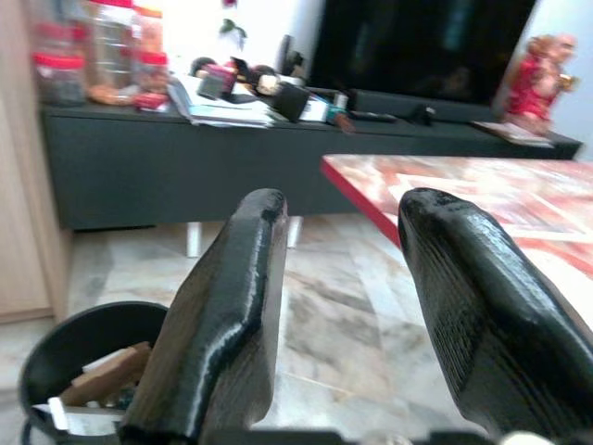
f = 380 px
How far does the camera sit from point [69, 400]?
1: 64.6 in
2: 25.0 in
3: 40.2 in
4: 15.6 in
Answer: 2: 25.0 in
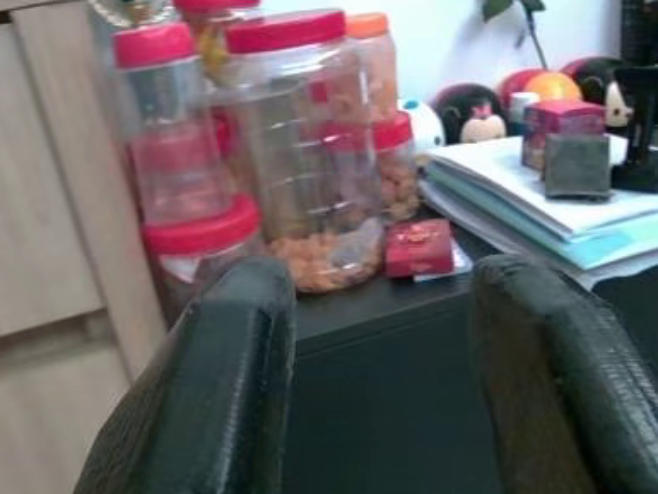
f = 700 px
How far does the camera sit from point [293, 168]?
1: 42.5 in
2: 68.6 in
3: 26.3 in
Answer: 3: 26.3 in
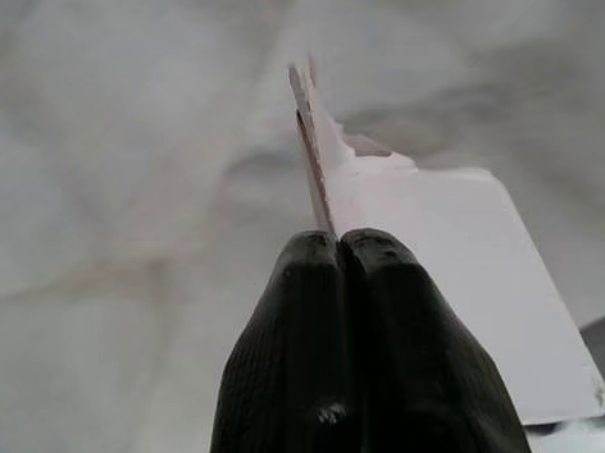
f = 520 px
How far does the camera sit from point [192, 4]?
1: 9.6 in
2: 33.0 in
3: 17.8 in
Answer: 2: 33.0 in
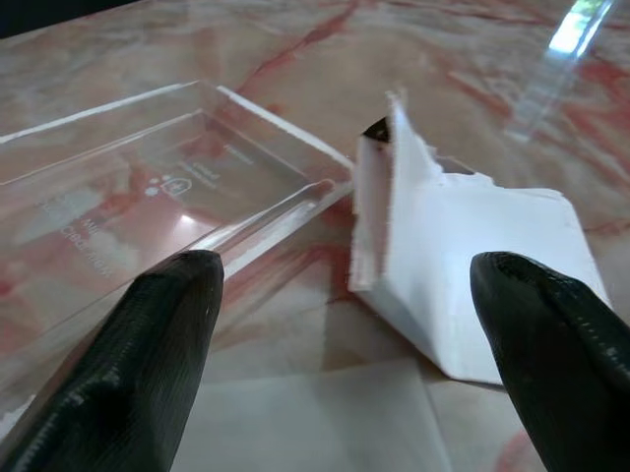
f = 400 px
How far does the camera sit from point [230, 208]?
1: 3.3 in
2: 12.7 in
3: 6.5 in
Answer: 3: 6.5 in
